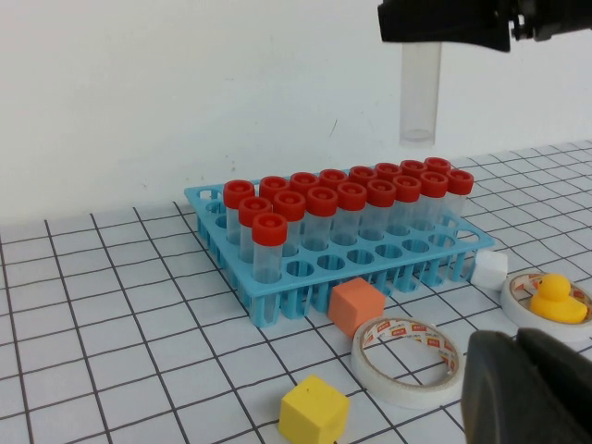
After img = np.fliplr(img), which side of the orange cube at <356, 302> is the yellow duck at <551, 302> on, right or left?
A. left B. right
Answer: A. left
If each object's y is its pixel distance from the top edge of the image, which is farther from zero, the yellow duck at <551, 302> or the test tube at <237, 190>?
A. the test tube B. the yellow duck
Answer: B. the yellow duck
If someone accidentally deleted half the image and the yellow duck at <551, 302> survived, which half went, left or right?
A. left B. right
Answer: A. left
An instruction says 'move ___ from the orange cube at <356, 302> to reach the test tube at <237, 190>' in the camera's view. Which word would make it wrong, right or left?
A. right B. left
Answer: A. right
